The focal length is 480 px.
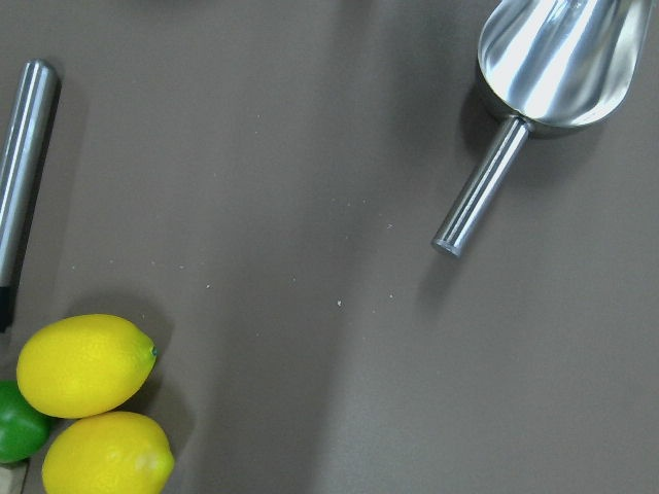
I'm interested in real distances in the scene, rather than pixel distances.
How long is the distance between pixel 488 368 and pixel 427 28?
0.810 ft

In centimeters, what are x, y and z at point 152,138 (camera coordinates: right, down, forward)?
(-13.5, -8.2, 36.2)

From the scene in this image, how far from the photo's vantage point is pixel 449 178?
0.338 meters

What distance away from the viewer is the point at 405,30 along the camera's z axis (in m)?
0.347

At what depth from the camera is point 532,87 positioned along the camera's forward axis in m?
0.311

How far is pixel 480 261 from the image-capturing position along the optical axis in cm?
33.3

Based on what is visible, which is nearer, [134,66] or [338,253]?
[338,253]

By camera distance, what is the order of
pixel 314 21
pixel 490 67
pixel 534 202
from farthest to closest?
1. pixel 314 21
2. pixel 534 202
3. pixel 490 67

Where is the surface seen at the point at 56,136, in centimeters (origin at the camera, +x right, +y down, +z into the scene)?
(-21.4, -8.5, 37.0)

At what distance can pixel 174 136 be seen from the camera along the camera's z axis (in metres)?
0.361

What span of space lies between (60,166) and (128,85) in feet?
0.268

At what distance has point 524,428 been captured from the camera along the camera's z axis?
1.066ft

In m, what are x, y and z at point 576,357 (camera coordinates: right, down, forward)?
(0.167, 0.076, 0.324)

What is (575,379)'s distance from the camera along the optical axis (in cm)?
32.3

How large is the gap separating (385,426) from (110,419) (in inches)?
7.28

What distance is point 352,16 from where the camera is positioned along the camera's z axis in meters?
0.352

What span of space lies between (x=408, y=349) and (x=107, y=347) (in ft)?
0.659

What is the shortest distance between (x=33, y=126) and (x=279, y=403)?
0.905 feet

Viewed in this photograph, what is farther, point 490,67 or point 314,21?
point 314,21

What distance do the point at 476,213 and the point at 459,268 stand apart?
0.062 meters

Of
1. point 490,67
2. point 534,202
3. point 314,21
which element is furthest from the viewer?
point 314,21

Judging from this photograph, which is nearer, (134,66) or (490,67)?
(490,67)

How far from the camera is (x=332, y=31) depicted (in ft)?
1.157
